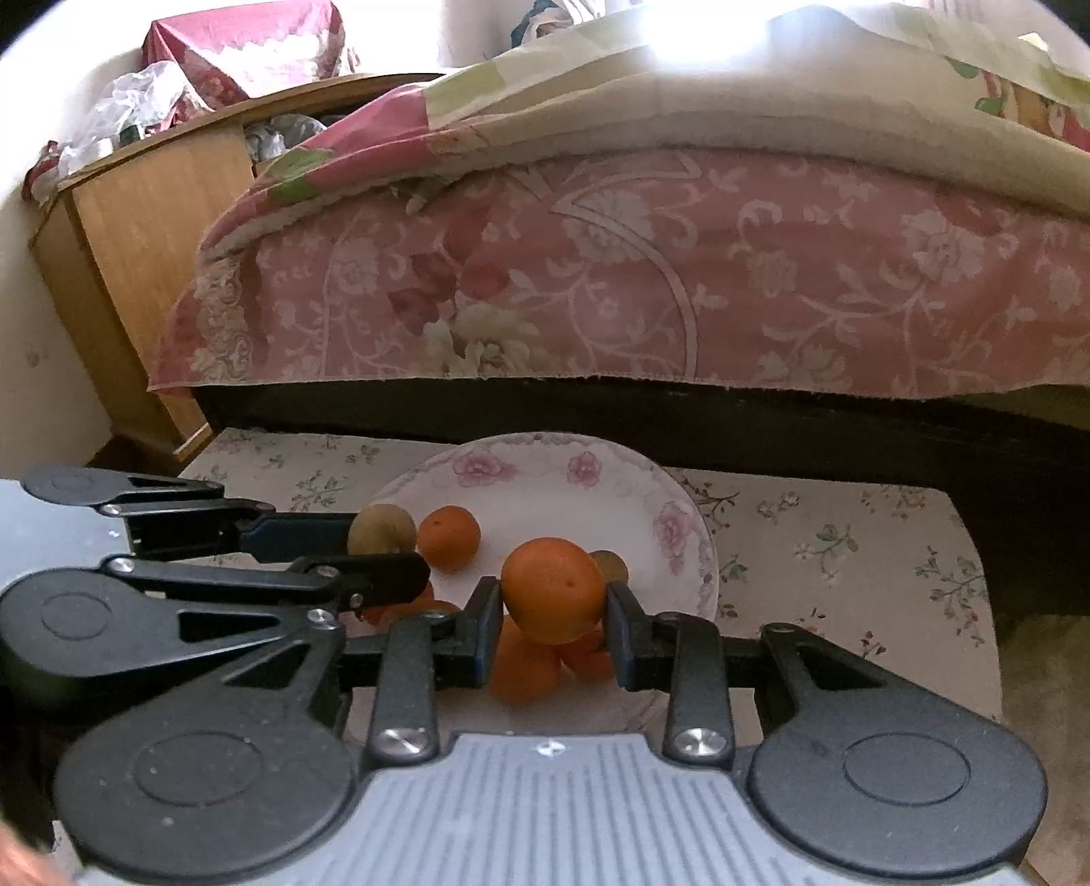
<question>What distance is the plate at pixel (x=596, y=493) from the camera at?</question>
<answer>About 25.2 cm</answer>
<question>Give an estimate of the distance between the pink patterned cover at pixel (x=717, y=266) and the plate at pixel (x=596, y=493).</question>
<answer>About 12.5 cm</answer>
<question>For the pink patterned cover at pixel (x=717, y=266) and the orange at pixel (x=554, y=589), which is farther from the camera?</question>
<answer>The pink patterned cover</answer>
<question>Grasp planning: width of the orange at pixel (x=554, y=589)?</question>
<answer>About 2.7 cm</answer>
